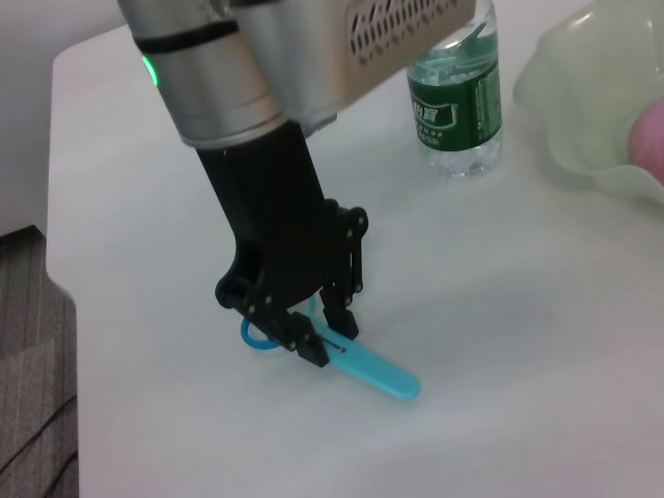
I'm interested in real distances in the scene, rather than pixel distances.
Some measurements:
Input: Estimate the distance that separates the spot at [43, 464] and the spot at [404, 435]. Round it.
Output: 120 cm
Input: What's the range from the camera to the spot at [178, 50]? Round it.
Output: 23 cm
Input: Which one is closer to the lens, the spot at [185, 449] or the spot at [190, 102], in this image?
Output: the spot at [190, 102]
Input: The spot at [608, 347] is how far from the spot at [303, 268]? Round it.
Output: 17 cm
Input: I'd like to know how much farther the spot at [43, 464] is than the spot at [404, 435] from where the camera is. Round it.
Output: 96 cm
